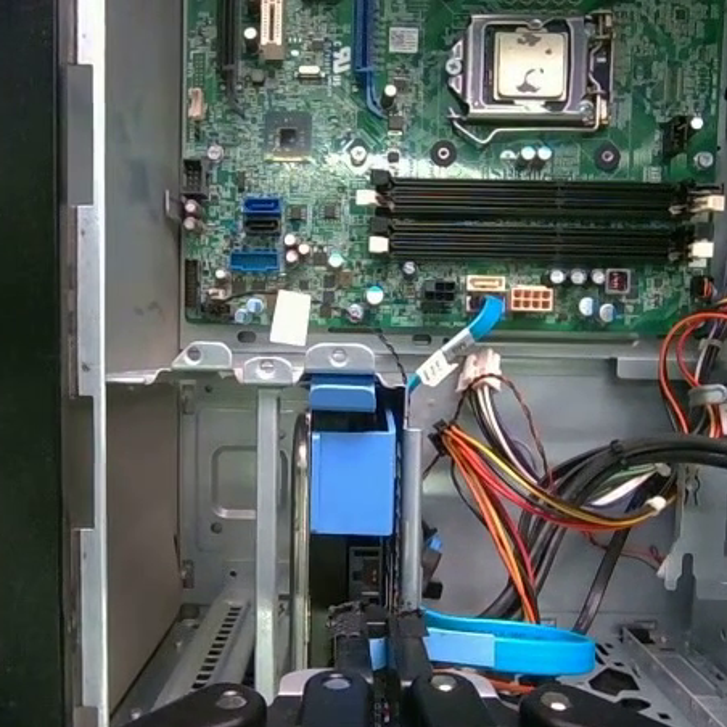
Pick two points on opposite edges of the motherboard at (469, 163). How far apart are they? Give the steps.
Actual span ~ 24.8 cm
Opposite edges: (184, 160), (715, 167)
Apparent span = sqrt((715 - 184)**2 + (167 - 160)**2) = 531 px
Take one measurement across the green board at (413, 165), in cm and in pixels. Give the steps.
Actual span ~ 22.9 cm
Opposite edges: (206, 165), (695, 165)
Apparent span = 695 - 206 = 489 px
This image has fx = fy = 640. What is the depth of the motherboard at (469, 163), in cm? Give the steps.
Depth = focal length * actual span / apparent span = 640 * 24.8 / 531 = 29.9 cm
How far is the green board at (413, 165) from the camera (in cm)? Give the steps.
Depth = focal length * actual span / apparent span = 640 * 22.9 / 489 = 30.0 cm
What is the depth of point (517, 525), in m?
0.27
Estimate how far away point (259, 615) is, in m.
0.17
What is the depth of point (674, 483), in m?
0.27
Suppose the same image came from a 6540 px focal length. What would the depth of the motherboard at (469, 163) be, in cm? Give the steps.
Depth = focal length * actual span / apparent span = 6540 * 24.8 / 531 = 305.4 cm
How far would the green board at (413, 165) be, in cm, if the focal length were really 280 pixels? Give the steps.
Depth = focal length * actual span / apparent span = 280 * 22.9 / 489 = 13.1 cm
